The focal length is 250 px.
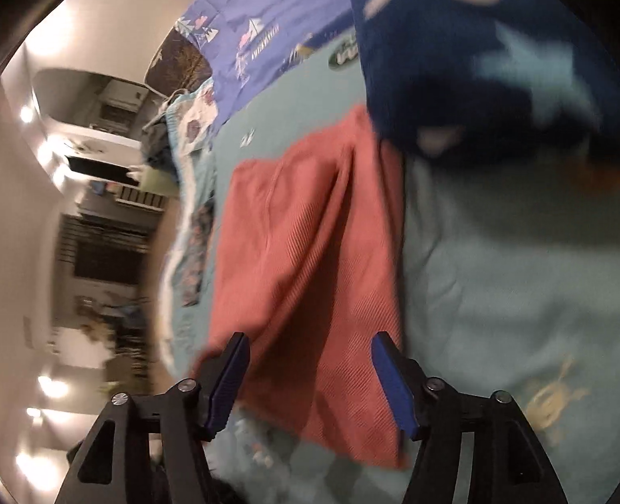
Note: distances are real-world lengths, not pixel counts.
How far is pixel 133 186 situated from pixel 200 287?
4051 mm

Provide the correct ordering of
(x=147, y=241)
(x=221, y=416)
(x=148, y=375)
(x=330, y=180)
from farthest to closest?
(x=147, y=241) → (x=148, y=375) → (x=330, y=180) → (x=221, y=416)

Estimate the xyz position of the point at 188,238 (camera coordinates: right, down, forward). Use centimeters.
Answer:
(-47.8, -6.2, 89.7)

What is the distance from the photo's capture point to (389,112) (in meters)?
0.106

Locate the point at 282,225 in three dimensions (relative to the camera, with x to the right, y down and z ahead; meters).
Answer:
(-0.021, -0.020, 0.184)

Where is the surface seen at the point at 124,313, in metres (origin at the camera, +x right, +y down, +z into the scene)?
(-3.017, 0.922, 3.099)

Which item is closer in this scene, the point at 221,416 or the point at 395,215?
the point at 221,416

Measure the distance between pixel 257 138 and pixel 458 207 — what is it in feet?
1.049

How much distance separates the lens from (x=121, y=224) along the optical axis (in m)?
3.491

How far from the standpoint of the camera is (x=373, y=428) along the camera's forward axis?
0.124 meters

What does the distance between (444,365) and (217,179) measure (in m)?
0.642

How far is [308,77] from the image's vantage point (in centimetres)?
29.4

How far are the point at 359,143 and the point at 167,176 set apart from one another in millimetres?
1253

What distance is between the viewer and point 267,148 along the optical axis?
12.69 inches

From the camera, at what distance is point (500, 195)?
0.370 ft

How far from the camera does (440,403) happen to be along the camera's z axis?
0.062 m

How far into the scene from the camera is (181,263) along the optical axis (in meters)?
0.839

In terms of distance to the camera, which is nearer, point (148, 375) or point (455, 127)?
point (455, 127)

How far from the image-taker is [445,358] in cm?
11.8

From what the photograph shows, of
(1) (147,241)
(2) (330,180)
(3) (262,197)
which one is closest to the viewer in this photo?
(2) (330,180)

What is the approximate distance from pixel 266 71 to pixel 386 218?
0.673 m

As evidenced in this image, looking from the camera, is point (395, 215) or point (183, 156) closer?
point (395, 215)

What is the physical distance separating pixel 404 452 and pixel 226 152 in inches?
24.19
